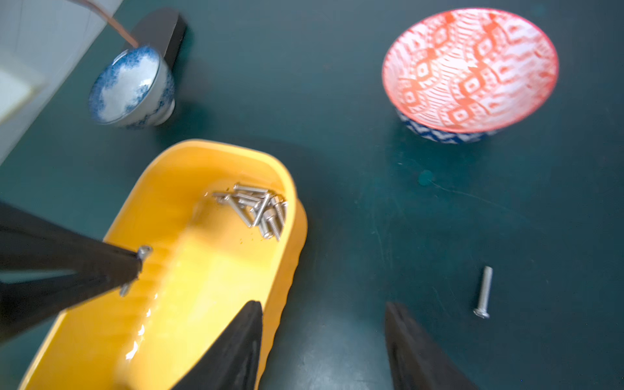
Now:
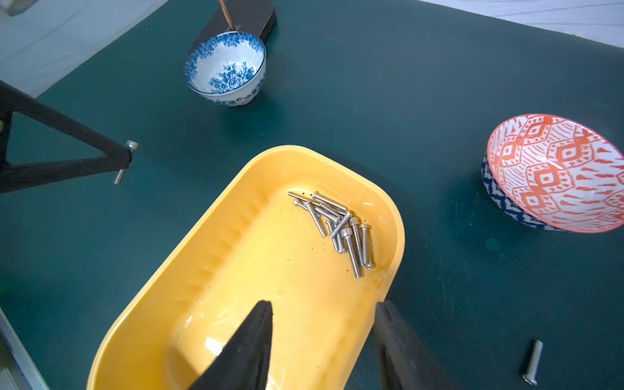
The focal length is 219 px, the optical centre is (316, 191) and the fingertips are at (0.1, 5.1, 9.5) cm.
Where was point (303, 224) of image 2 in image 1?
[228, 220]
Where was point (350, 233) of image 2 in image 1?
[273, 214]
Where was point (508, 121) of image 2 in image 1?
[404, 36]
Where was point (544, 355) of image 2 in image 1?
[494, 282]
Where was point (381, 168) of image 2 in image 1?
[301, 137]
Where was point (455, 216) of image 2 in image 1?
[383, 161]
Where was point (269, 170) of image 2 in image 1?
[175, 175]
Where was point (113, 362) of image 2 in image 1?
out of view
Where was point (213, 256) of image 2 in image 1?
[144, 281]
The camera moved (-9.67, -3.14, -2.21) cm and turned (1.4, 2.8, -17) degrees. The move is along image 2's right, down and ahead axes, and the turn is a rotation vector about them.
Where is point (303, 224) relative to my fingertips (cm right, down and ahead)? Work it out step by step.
In image 1: (228, 220)
Lens distortion: small
Without the rotation = (228, 220) rotated by (-1.4, -2.8, 17) degrees = (210, 197)
Parallax in x = 210 - 303 = -93 px
Pixels from centre = 210 - 316 = -106 px
Depth = (focal length × move right - pixels from centre × move ahead) / parallax = (219 × (-9.67) - (-106) × (-2.21)) / (-93) = (-2117.73 - 234.26) / (-93) = -2351.99 / (-93) = 25.3 cm
Right of the camera ≈ -1.5 cm
Down from the camera ≈ 3.5 cm
From the fingertips = (right, down, depth) - fingertips = (-1.5, 3.5, 25.3) - (0.1, 5.1, 9.5) = (-1.6, -1.6, 15.8) cm
Between the fingers? no
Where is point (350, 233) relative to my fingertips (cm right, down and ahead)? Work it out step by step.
In image 1: (273, 214)
Lens distortion: small
Without the rotation = (273, 214) rotated by (-1.4, -2.8, 17) degrees = (256, 204)
Parallax in x = 256 - 350 = -94 px
Pixels from centre = 256 - 316 = -60 px
Depth = (focal length × move right - pixels from centre × move ahead) / parallax = (219 × (-9.67) - (-60) × (-2.21)) / (-94) = (-2117.73 - 132.6) / (-94) = -2250.33 / (-94) = 23.9 cm
Right of the camera ≈ 3.7 cm
Down from the camera ≈ 4.3 cm
From the fingertips = (right, down, depth) - fingertips = (3.7, 4.3, 23.9) - (0.1, 5.1, 9.5) = (3.6, -0.8, 14.4) cm
Between the fingers? no
